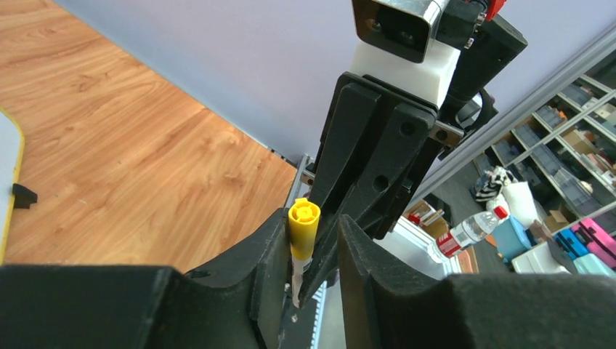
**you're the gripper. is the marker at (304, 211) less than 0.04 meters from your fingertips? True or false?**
true

